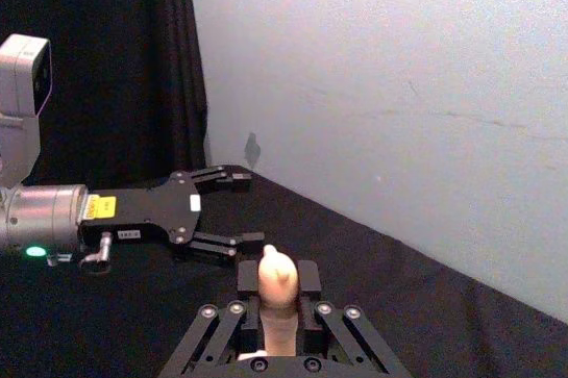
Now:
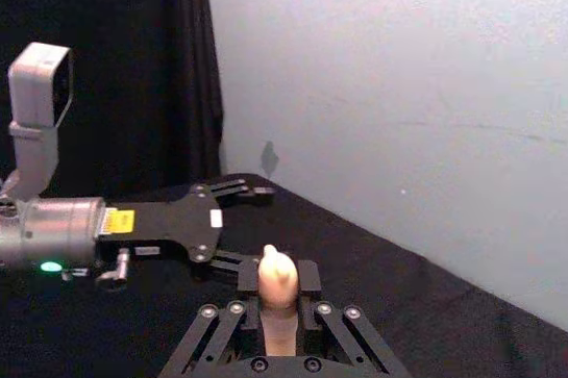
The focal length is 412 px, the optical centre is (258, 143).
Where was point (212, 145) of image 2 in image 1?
[196, 137]
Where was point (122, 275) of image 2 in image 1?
[104, 257]
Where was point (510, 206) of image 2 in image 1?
[475, 189]
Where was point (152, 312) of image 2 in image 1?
[136, 297]
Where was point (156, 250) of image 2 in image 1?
[138, 233]
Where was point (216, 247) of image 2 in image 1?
[194, 229]
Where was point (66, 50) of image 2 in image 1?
[44, 41]
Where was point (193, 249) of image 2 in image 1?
[173, 232]
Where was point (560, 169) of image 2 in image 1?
[518, 152]
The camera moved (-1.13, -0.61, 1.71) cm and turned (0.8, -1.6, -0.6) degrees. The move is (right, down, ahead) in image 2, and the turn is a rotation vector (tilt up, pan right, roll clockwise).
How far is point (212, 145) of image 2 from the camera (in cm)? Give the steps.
Match in image 1: (196, 137)
Lens distortion: small
Without the rotation = (196, 137) rotated by (-0.8, 1.6, 0.6) degrees = (208, 142)
Parallax in x = 208 - 212 = -4 px, too small to triangulate
Depth ≈ 100.4 cm
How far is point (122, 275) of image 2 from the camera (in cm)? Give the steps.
Match in image 1: (104, 257)
Lens distortion: small
Without the rotation = (104, 257) rotated by (-0.8, 1.6, 0.6) degrees = (115, 260)
Parallax in y = 260 - 275 = -15 px
Pixels from centre = 260 - 143 = 117 px
Depth = (focal length · move down - pixels from centre · move ahead) / parallax = (412 · (-0.61) - 117 · 1.71) / (-15) = (-251.32 - 200.07) / (-15) = -451.39 / (-15) = 30.1 cm
